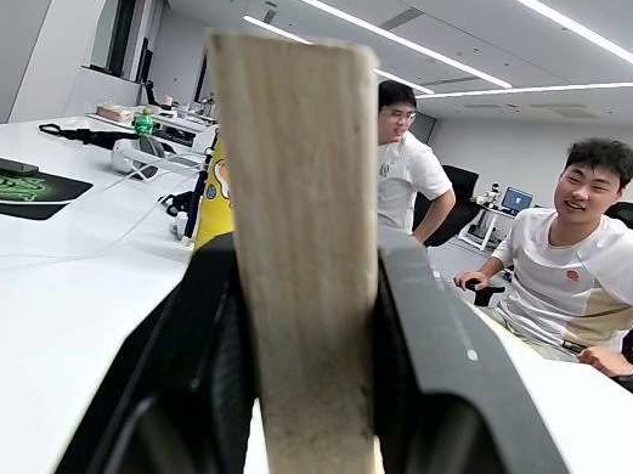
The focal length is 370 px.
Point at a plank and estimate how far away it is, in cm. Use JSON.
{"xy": [297, 109], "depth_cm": 5.9}
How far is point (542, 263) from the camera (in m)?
1.24
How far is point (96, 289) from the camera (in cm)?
38.5
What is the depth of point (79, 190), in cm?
67.1
